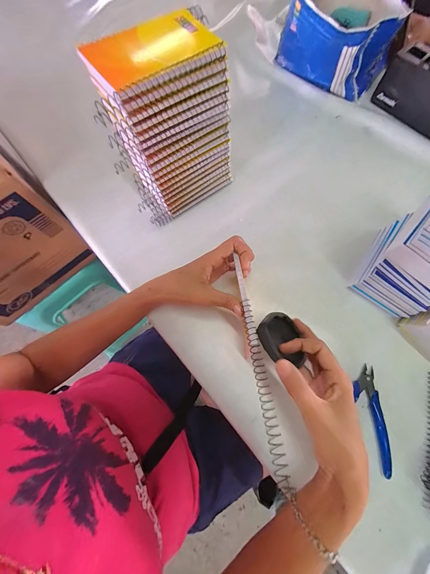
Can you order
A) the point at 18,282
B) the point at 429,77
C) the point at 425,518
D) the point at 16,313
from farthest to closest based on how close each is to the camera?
the point at 16,313 → the point at 18,282 → the point at 429,77 → the point at 425,518

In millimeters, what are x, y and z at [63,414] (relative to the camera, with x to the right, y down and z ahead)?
(-152, 128, 280)

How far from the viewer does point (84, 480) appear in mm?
243

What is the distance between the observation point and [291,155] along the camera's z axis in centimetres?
44.7

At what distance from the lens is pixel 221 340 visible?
1.153 ft

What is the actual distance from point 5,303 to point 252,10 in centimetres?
90.8

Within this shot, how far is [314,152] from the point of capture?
1.474 feet

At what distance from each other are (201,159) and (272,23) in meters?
0.50

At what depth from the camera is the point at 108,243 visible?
1.327ft

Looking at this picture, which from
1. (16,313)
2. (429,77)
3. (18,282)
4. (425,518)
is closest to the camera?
(425,518)

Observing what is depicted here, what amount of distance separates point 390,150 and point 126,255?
538 millimetres

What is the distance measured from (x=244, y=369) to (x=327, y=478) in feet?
0.47

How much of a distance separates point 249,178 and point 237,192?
38mm

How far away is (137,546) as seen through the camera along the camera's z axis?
9.50 inches

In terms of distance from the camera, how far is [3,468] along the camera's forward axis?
21.0 cm

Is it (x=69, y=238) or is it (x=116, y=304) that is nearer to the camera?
(x=116, y=304)

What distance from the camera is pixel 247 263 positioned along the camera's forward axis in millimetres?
298

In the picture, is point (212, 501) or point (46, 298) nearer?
point (212, 501)

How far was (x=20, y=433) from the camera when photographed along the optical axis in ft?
0.78

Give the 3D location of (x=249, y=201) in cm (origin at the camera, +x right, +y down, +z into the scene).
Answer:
(6.6, -15.6, 41.8)

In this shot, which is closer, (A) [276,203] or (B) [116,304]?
(B) [116,304]

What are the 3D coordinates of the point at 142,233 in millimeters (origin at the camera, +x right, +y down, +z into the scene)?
(-111, -88, 394)

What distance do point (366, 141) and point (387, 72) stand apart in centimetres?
12.6
